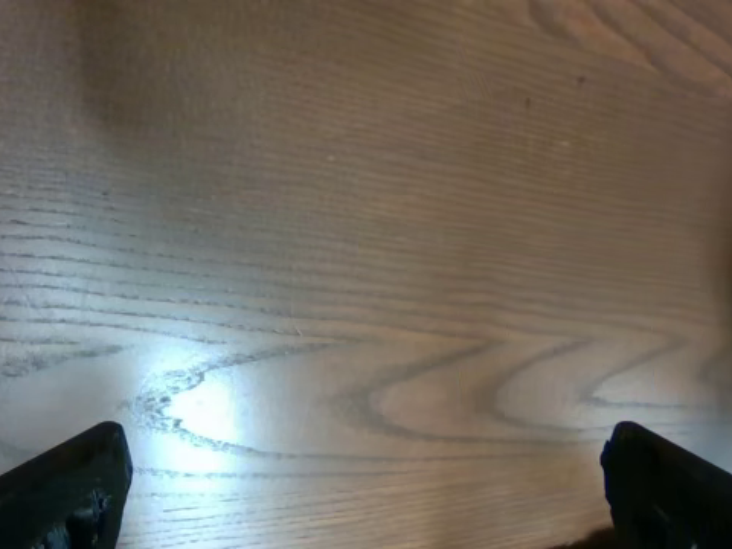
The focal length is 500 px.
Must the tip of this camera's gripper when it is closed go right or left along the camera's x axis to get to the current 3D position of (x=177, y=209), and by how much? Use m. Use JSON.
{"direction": "left", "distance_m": 0.082}

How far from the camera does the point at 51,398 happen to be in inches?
8.81

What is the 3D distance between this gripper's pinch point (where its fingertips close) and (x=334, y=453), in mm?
220

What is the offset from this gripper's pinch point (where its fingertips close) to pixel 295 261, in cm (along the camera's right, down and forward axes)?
(-3.4, -4.0, 15.5)

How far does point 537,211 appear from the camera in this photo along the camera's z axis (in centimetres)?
30.2

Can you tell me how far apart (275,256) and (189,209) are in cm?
4.6

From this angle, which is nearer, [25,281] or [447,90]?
[25,281]

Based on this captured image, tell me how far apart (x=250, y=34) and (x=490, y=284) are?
192mm

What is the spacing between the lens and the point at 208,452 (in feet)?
0.872

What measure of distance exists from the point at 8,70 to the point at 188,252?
0.311 ft

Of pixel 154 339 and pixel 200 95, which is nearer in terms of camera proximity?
pixel 200 95

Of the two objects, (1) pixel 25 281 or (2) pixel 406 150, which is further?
(2) pixel 406 150

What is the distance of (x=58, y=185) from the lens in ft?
0.650

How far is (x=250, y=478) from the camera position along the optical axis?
0.927 ft

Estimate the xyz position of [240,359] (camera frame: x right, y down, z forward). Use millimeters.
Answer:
(-65, 44, 256)

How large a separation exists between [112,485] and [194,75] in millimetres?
170

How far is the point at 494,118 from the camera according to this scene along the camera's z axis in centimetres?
26.9

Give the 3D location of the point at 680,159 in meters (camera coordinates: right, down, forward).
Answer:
(0.215, -0.079, 0.337)

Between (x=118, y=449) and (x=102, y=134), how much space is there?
15.1 centimetres

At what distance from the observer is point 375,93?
0.782ft

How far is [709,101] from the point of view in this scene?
1.085 ft

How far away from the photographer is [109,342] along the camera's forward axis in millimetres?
226

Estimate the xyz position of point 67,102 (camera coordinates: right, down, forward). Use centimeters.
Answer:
(-11.6, -6.7, 19.0)

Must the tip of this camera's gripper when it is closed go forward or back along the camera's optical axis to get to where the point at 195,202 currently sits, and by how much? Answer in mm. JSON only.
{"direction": "forward", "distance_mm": 126}

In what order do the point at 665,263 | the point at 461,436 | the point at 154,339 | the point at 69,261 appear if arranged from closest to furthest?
the point at 69,261 < the point at 154,339 < the point at 461,436 < the point at 665,263

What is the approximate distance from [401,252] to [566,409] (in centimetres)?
20.4

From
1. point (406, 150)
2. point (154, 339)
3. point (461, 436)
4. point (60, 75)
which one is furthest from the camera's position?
point (461, 436)
